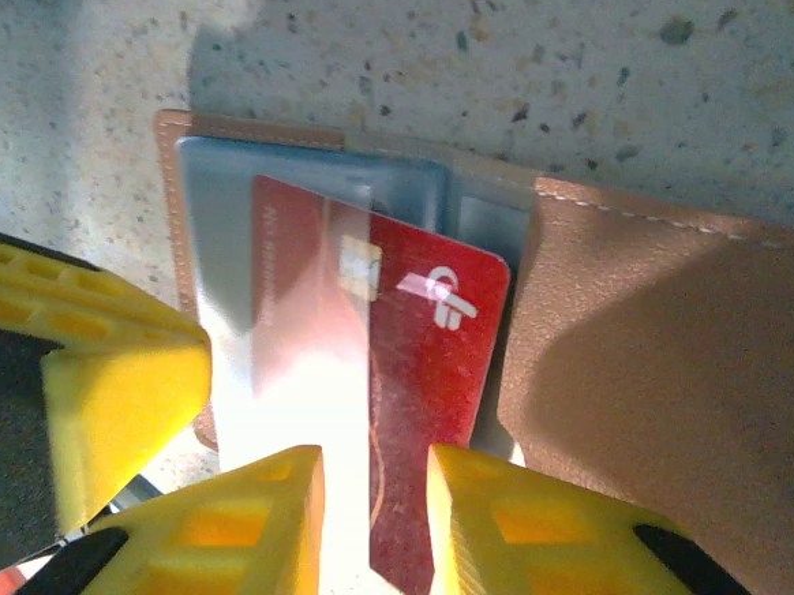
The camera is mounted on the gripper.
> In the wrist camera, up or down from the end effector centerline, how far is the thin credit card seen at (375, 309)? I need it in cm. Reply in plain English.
Nudge it 2.3 cm up.
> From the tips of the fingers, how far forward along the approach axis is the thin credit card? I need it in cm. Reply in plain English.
Estimated 1.6 cm.
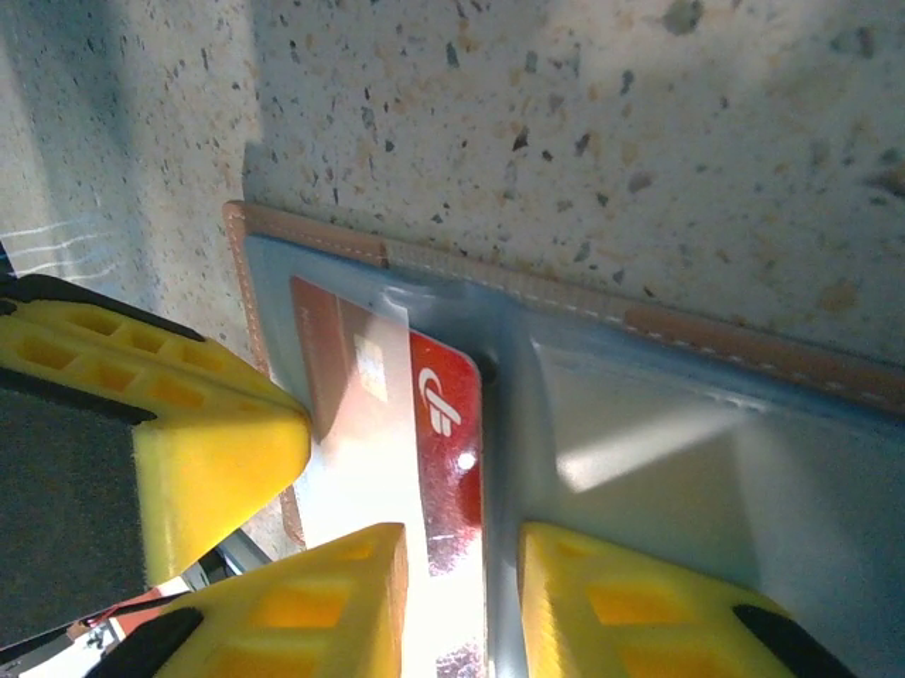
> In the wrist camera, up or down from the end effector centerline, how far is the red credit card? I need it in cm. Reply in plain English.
Nudge it 2.2 cm up.
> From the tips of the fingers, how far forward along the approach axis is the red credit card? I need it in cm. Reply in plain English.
Estimated 1.4 cm.
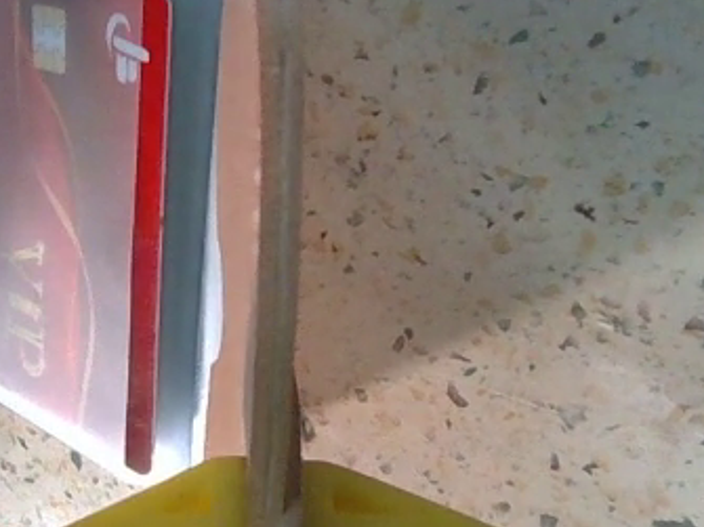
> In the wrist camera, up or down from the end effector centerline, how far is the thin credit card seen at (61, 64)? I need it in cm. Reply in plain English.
Nudge it 3.2 cm up.
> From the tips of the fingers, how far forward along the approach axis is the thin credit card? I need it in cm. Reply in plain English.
Estimated 6.4 cm.
